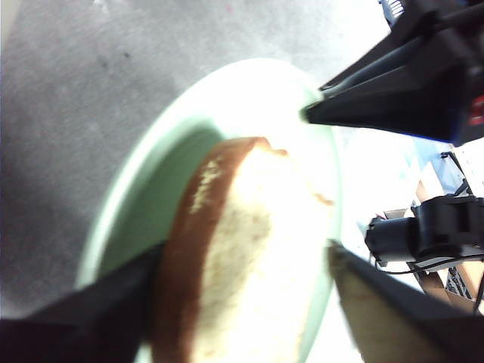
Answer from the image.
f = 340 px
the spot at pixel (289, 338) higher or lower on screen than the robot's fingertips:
Lower
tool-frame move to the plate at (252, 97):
Right 0.003 metres / up 0.051 metres / forward 0.060 metres
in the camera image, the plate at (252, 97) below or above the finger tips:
Above
